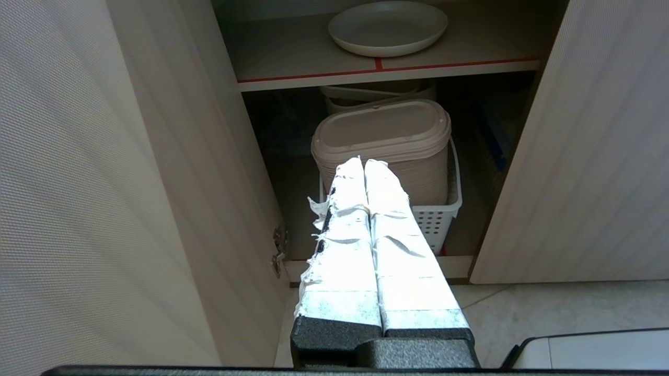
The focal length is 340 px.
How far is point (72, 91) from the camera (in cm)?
24.1
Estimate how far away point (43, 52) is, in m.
0.221
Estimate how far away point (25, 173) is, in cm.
21.1
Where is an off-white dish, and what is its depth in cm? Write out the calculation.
Location: (388, 27)
Endpoints: (329, 33), (447, 25)
Size in the image = √((447 - 329)² + (33 - 25)²) = 118 px
True size ≈ 19.8 cm
Depth = focal length · true size / size in the image = 340 · 19.8 / 118 = 57.1 cm
